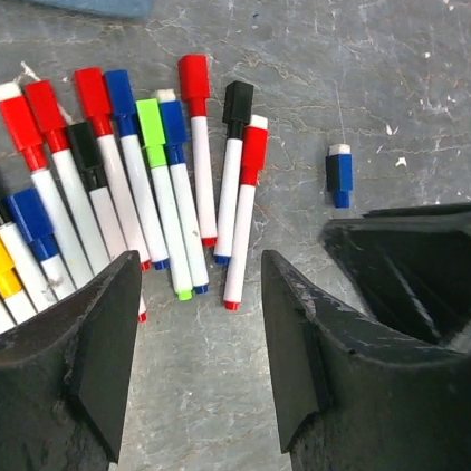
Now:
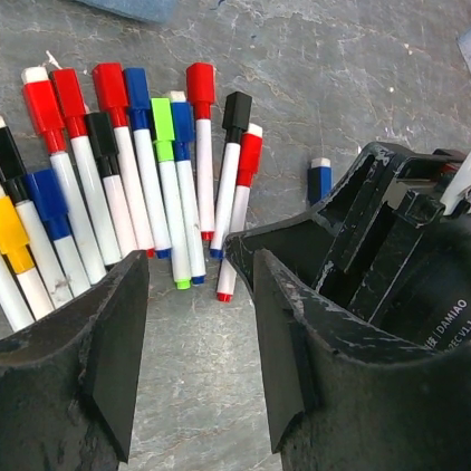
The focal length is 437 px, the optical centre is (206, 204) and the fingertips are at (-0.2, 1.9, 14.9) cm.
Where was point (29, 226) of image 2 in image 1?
[13, 249]
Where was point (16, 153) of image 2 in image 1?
out of view
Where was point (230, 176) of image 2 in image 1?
[232, 176]
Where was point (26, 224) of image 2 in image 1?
[9, 248]
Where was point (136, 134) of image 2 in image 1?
[123, 141]
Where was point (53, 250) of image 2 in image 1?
[40, 271]
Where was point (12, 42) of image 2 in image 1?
out of view
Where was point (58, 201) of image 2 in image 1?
[42, 221]
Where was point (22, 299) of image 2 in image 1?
[13, 323]
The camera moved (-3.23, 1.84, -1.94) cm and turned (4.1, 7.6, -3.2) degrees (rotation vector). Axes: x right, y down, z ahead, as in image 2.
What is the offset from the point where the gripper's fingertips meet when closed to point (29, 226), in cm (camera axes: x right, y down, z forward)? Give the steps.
In image 1: (13, 249)
Lens distortion: small
Corrected for the turn = (13, 249) rotated by (-4.1, -7.6, 3.2) degrees = (-67, 272)
Parallax in x = -67 - 29 = -96 px
Pixels from centre = -67 - 206 = -273 px
Depth = (focal length * move right - pixels from centre * move ahead) / parallax = (437 * (-3.23) - (-273) * (-1.94)) / (-96) = (-1411.51 - 529.62) / (-96) = -1941.13 / (-96) = 20.2 cm
Right of the camera = (x - centre x) * depth / focal length = (29 - 206) * 20.2 / 437 = -8.2 cm
Down from the camera = (y - centre y) * depth / focal length = (226 - 204) * 20.2 / 437 = 1.0 cm
From the fingertips = (right, down, depth) - fingertips = (-8.2, 1.0, 20.2) - (-0.2, 1.9, 14.9) = (-8.0, -0.9, 5.3) cm
Between the fingers? no
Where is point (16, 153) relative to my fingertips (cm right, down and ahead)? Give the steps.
In image 1: out of view, so can't triangulate
Estimated depth: about 19.9 cm
Right of the camera = (x - centre x) * depth / focal length = (16 - 206) * 19.9 / 437 = -8.7 cm
Down from the camera = (y - centre y) * depth / focal length = (153 - 204) * 19.9 / 437 = -2.3 cm
From the fingertips = (right, down, depth) - fingertips = (-8.7, -2.3, 19.9) - (-0.2, 1.9, 14.9) = (-8.5, -4.2, 5.0) cm
Between the fingers? no
